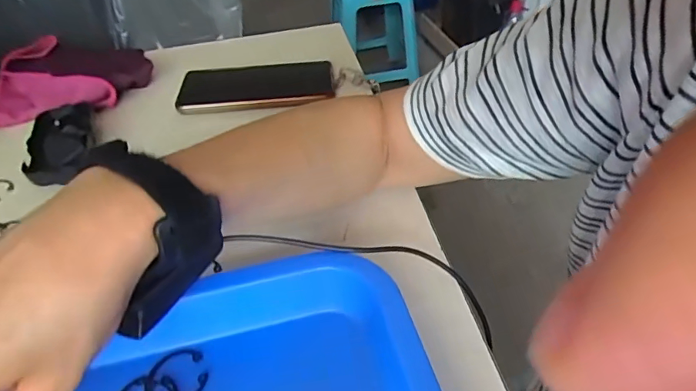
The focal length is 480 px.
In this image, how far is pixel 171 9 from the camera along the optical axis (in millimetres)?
797

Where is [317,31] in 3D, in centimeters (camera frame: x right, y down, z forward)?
(-4.2, -22.5, 66.1)

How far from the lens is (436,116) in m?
0.291

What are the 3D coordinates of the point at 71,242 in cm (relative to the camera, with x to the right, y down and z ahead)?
(-10.9, 1.8, 19.0)

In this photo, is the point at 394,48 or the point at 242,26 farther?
the point at 394,48

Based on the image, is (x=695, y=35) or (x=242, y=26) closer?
(x=695, y=35)

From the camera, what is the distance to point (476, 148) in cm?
29.2

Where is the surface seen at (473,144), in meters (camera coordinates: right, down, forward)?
(0.075, -0.031, 0.291)

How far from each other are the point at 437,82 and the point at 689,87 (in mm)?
137

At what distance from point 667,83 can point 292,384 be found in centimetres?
23.4

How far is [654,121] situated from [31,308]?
26.1cm

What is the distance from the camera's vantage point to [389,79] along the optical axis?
196.4 centimetres

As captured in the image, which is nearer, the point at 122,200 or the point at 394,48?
the point at 122,200

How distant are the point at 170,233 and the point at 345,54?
55.3 centimetres

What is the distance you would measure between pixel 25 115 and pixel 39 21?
0.302 metres

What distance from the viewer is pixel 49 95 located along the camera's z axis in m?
0.504

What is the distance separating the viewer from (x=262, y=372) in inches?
11.01

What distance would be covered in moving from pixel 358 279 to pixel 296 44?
466 millimetres

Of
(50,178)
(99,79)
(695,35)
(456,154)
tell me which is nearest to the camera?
(695,35)

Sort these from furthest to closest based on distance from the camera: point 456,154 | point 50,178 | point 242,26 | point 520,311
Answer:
point 520,311 → point 242,26 → point 50,178 → point 456,154

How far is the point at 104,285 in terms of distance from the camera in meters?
0.196

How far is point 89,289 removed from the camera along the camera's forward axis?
0.193m

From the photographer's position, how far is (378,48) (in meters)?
2.227
